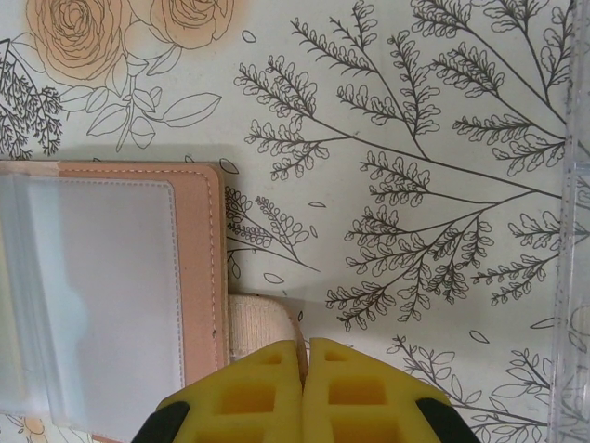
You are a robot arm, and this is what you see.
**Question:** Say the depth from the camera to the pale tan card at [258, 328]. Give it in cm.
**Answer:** about 11.5 cm

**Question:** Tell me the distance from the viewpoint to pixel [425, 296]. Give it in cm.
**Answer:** about 10.2 cm

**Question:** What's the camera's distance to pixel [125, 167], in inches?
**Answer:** about 4.5 in

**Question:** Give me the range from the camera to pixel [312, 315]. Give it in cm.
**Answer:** about 11.2 cm

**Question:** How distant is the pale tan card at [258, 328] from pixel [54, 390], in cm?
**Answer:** about 9.6 cm

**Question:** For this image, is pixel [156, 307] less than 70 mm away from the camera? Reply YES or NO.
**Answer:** NO

